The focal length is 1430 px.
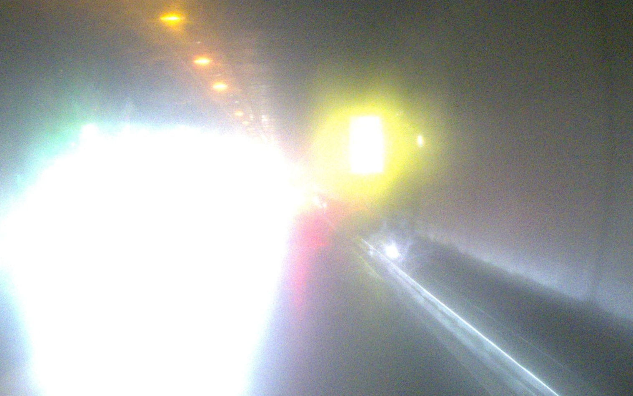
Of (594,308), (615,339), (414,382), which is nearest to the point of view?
(615,339)

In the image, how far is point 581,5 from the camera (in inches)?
612

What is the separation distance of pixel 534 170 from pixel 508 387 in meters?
63.8

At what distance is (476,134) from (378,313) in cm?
1053

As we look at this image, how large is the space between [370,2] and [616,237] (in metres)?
60.4

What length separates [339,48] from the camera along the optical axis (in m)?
74.0

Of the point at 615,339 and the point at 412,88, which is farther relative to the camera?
the point at 412,88

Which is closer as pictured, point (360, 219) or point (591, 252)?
point (591, 252)

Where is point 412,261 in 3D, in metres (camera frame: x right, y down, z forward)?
(5.00, 3.25, 74.07)

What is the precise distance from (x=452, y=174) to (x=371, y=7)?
956cm

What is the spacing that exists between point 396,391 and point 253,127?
1541 cm

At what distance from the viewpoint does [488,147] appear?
73778 mm

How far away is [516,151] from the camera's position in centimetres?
7366

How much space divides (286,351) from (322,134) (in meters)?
11.3

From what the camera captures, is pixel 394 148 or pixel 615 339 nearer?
pixel 615 339

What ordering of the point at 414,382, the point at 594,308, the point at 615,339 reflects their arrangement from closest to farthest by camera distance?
the point at 615,339
the point at 594,308
the point at 414,382

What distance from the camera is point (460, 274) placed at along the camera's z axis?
242 ft

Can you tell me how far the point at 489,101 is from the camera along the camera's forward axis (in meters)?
73.7

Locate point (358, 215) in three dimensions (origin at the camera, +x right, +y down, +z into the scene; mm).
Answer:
(2167, 923, 74331)

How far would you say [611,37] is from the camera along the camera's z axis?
1422cm

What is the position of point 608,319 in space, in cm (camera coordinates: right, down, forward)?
(280, 116, 1373)

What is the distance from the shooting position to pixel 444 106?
7396cm

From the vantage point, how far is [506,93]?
241ft
